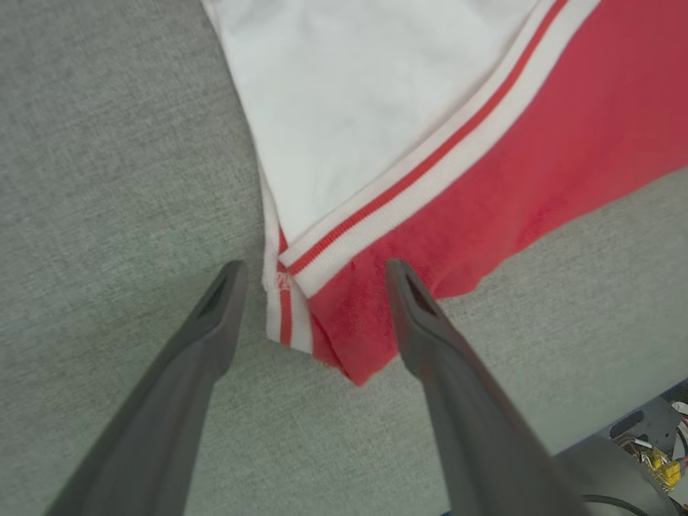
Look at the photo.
(1) Which has the larger depth value, point (x=661, y=133) or point (x=450, y=74)?
Solution: point (x=661, y=133)
(2) Give the 3D distance separating point (x=197, y=350) and point (x=208, y=142). Report lengths in metres. No need to be exact.
Solution: around 0.07 m
(3) How much distance separates the camera from point (x=208, y=142), in metres? No need to be exact.
Solution: around 0.11 m
(4) Estimate how far point (x=661, y=133) lies from point (x=450, y=74) in the physical scene. Report lengths in metres. No need to be exact.
Solution: around 0.10 m
